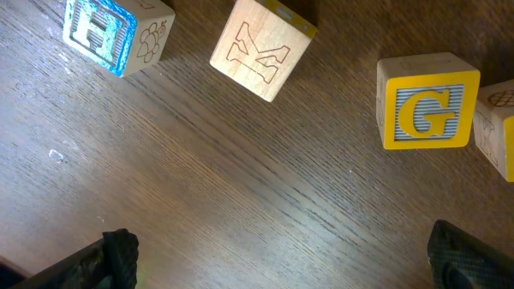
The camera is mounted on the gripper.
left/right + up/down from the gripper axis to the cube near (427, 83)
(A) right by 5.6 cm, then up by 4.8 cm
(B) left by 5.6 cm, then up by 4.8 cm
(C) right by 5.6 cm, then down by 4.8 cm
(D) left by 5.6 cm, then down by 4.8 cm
(A) right by 5.6 cm, then up by 4.8 cm
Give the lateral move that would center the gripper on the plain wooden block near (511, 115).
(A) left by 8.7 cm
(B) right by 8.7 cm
(B) right by 8.7 cm
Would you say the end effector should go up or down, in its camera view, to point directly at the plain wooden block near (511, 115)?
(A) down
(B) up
(B) up
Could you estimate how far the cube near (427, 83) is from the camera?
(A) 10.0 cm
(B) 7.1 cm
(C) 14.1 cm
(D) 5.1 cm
(A) 10.0 cm
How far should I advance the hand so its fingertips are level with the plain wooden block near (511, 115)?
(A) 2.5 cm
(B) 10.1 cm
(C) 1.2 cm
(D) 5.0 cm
(A) 2.5 cm
